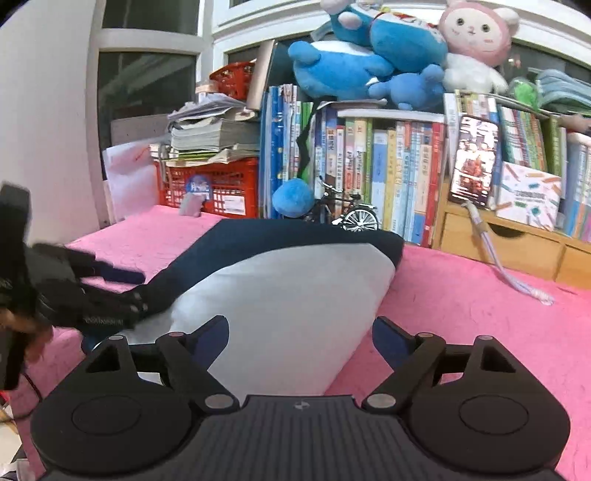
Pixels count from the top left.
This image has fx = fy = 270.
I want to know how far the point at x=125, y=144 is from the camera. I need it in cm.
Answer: 59 centimetres
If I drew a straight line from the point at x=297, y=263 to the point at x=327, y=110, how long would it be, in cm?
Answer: 35 centimetres
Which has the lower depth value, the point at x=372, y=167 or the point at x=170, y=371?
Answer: The point at x=170, y=371
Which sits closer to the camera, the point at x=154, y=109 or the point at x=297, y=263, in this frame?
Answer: The point at x=297, y=263
